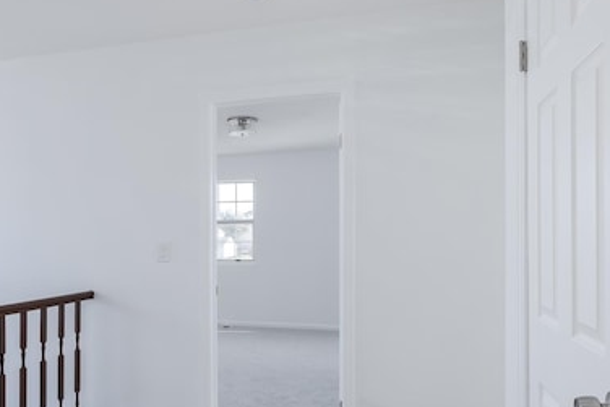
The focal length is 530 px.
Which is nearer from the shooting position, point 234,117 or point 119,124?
point 119,124

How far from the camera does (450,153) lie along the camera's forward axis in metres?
2.86

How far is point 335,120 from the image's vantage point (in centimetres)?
562

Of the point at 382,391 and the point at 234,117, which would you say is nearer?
the point at 382,391

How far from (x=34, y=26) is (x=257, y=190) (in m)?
4.59

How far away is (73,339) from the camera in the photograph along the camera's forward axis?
322cm

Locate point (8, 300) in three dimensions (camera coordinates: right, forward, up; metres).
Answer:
(-2.03, 3.43, -0.67)

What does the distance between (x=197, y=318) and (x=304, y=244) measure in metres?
4.21

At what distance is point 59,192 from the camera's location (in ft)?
11.1

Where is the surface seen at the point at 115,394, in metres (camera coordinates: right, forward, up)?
(-1.18, 3.14, -1.19)

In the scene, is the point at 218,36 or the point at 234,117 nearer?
the point at 218,36

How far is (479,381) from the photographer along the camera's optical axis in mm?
2760

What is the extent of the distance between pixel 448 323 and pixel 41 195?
265 centimetres

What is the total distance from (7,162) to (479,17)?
9.96 ft

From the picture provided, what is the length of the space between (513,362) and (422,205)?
119 cm

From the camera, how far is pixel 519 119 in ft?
5.88

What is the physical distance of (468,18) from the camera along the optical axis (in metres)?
2.91

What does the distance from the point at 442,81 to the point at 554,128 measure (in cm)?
149

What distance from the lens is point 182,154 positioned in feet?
10.4

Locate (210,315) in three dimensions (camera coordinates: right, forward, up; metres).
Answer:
(-0.57, 3.08, -0.67)

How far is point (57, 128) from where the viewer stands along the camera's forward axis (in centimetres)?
340
